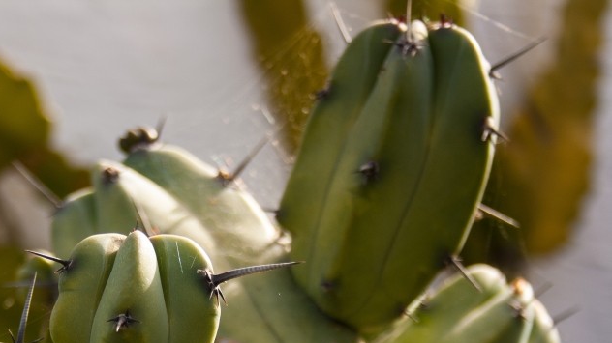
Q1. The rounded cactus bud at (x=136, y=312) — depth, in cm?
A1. about 37.3 centimetres

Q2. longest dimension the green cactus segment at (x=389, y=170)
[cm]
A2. about 10.6 centimetres

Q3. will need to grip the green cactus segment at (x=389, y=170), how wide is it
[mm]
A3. about 63 millimetres

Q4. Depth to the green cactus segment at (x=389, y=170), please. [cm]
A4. about 47.0 centimetres

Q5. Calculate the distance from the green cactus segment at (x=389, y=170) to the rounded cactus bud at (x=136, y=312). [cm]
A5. about 13.5 centimetres

